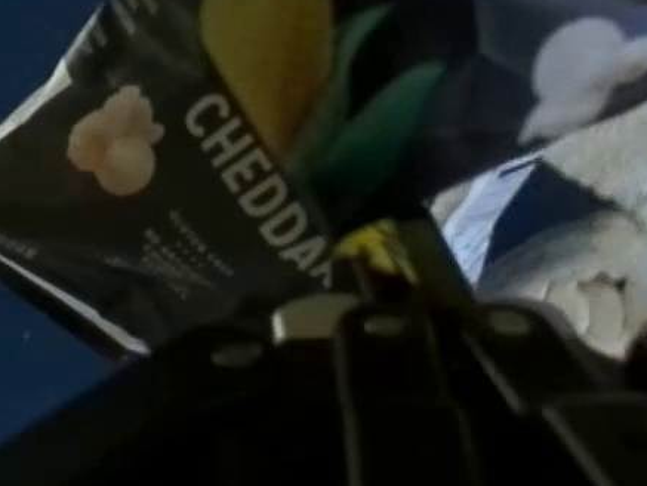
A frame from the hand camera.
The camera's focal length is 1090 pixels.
Is it the point at (569,454) or the point at (129,60) that's farther from the camera? the point at (129,60)
At what distance from the camera does the point at (404,54) appear? A rough figure will do. 14 centimeters
Looking at this photo, is the point at (18,184) or the point at (552,82) farther from where the picture was taken? the point at (18,184)
Looking at this photo, what's the depth of the point at (449,166)? A rough figure will do. 14 centimeters
Looking at this photo, what's the depth of the point at (237,129)? A rough figure will do. 15 centimeters
How far are the point at (18,184) and the point at (237,129) from each other? A rough figure will do. 4 centimeters
